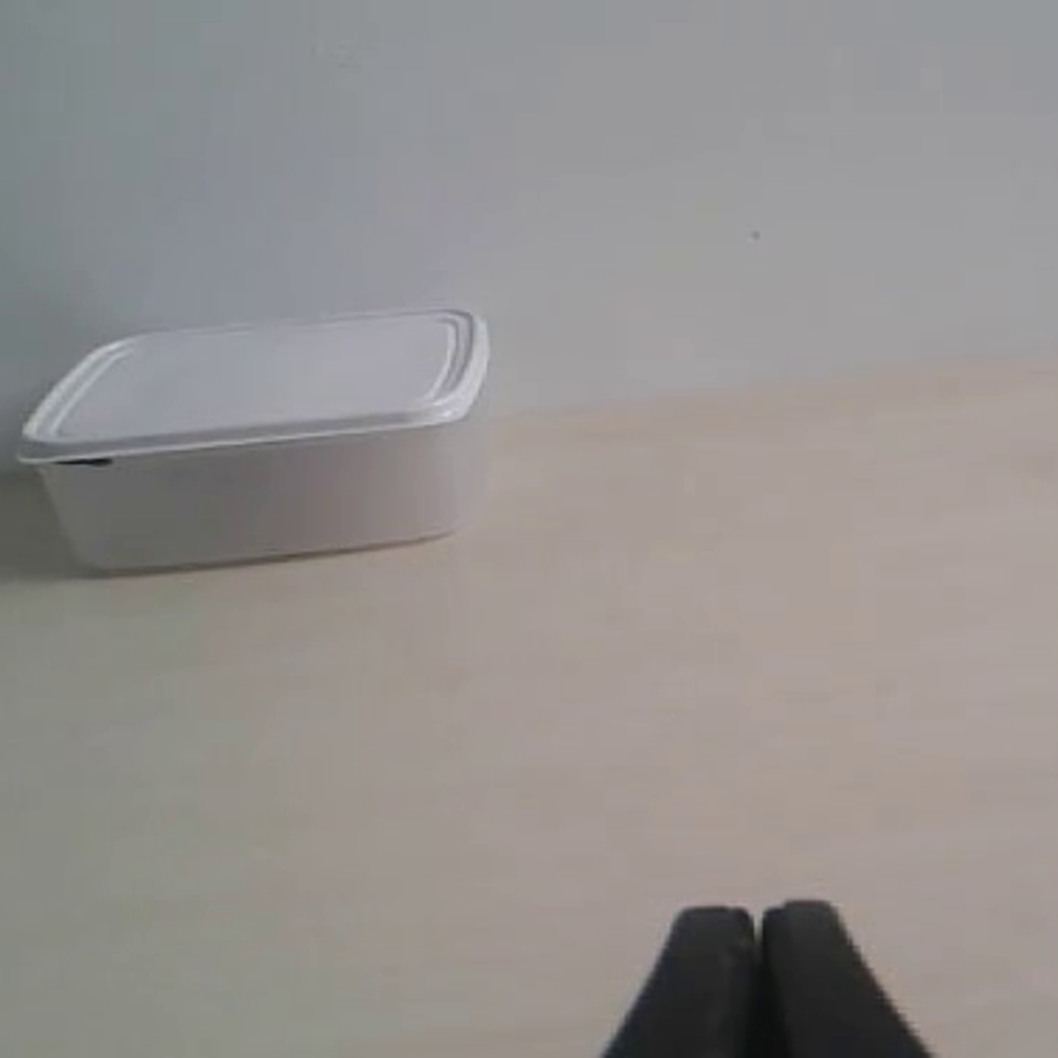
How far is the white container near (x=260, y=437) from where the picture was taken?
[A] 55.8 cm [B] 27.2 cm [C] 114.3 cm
A
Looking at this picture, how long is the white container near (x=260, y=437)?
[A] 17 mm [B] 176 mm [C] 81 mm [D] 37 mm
B
